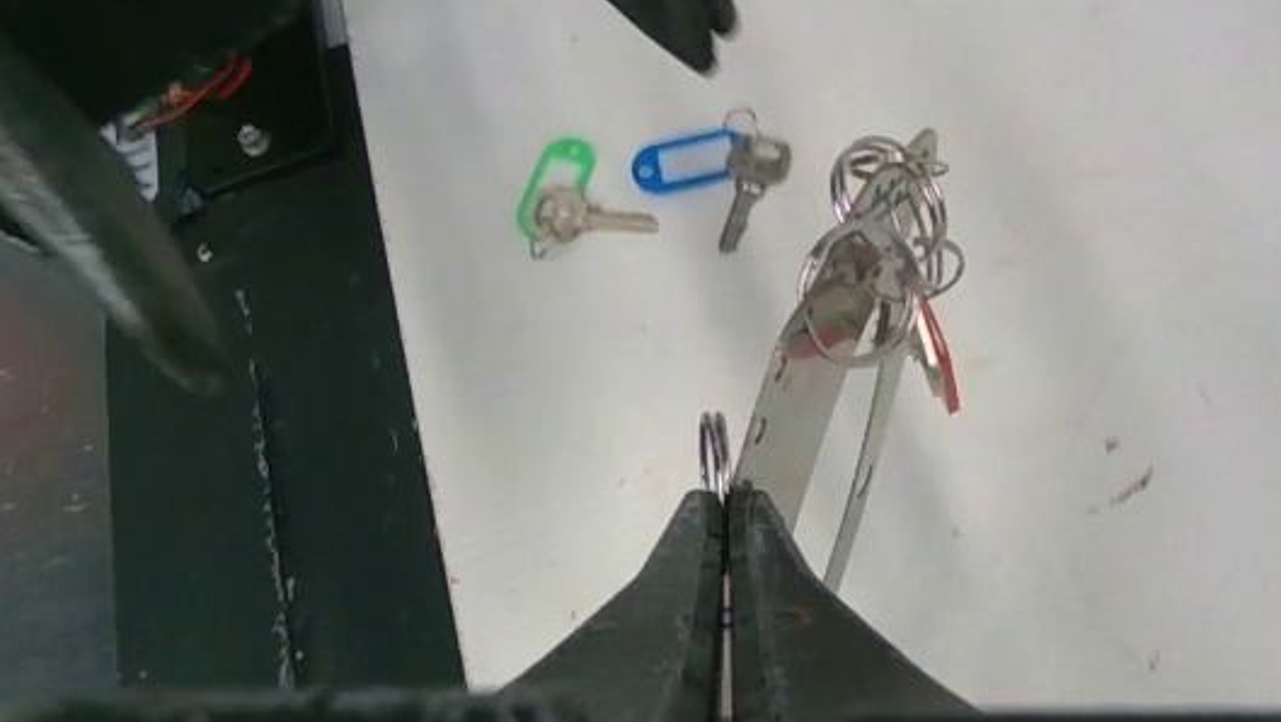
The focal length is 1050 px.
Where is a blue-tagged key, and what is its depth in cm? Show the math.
Position in the image: (681, 161)
Endpoints: (632, 172), (727, 153)
Apparent span = sqrt((727 - 632)^2 + (172 - 153)^2) = 97 px
True span ≈ 3.9 cm
Distance from the camera = focal length * true span / apparent span = 1050 * 3.9 / 97 = 42.2 cm
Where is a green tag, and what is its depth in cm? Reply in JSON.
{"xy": [567, 158], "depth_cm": 43.5}
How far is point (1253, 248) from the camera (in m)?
0.37
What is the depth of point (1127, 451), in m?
0.35
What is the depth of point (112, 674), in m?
0.38
